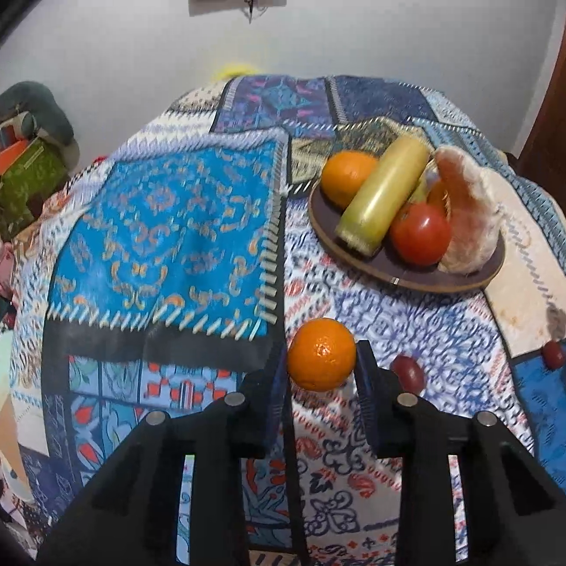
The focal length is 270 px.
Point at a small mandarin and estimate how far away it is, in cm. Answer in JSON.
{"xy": [321, 359], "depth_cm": 10.6}
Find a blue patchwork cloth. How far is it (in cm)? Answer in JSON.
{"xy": [160, 227], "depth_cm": 20.3}
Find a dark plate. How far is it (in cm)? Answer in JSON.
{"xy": [409, 274], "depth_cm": 19.9}
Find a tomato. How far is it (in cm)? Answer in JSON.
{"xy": [421, 234], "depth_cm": 18.2}
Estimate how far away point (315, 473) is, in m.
0.123
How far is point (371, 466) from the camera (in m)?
0.128
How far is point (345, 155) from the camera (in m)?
0.232
